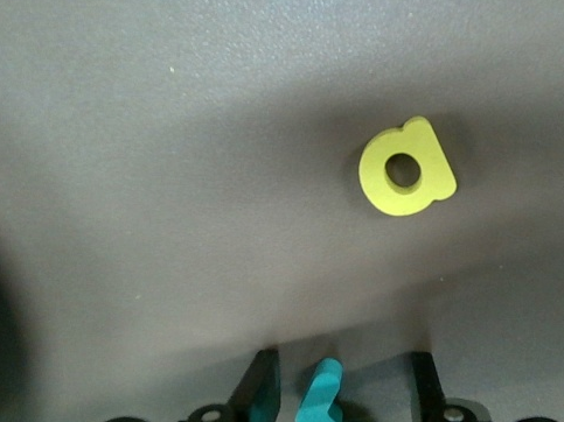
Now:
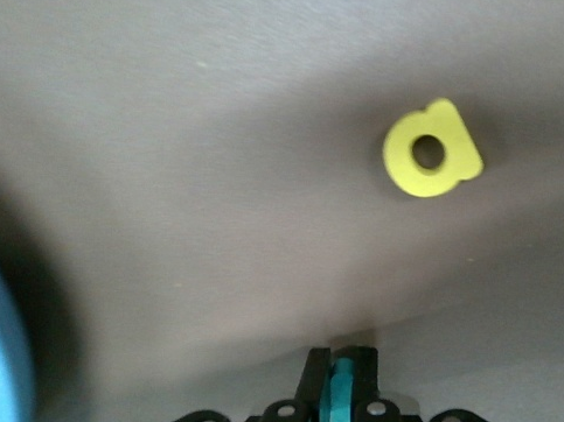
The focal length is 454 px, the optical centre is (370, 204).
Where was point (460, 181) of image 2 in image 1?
[434, 201]
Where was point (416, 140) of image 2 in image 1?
[391, 158]
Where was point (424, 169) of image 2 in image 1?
[398, 188]
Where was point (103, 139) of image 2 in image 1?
[63, 142]
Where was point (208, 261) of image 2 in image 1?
[171, 273]
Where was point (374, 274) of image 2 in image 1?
[343, 291]
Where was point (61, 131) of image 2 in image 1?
[17, 131]
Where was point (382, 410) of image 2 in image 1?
on the gripper
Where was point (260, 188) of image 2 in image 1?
[229, 199]
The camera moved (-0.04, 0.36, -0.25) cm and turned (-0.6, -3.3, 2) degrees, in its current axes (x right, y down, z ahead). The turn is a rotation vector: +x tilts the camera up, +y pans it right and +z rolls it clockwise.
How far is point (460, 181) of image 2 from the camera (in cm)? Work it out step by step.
Same point in image 1: (434, 201)
Lens distortion: small
Corrected for the turn = (434, 201) rotated by (0.6, 3.3, -2) degrees = (461, 193)
Shift in y = 193 − 181 = 12 px
Pixels from centre = 193 − 204 = -11 px
Depth = (focal length × move down − pixels from centre × move ahead) ÷ shift = (454 × 0.36 − (-11) × (-0.25)) ÷ 12 = (163.44 − 2.75) ÷ 12 = 160.69 ÷ 12 = 13.4 cm
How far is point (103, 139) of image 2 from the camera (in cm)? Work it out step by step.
Same point in image 1: (63, 142)
Lens distortion: small
Corrected for the turn = (63, 142) rotated by (0.6, 3.3, -2) degrees = (97, 149)
Shift in y = 149 − 139 = 10 px
Pixels from centre = 149 − 204 = -55 px
Depth = (focal length × move down − pixels from centre × move ahead) ÷ shift = (454 × 0.36 − (-55) × (-0.25)) ÷ 10 = (163.44 − 13.75) ÷ 10 = 149.69 ÷ 10 = 15.0 cm
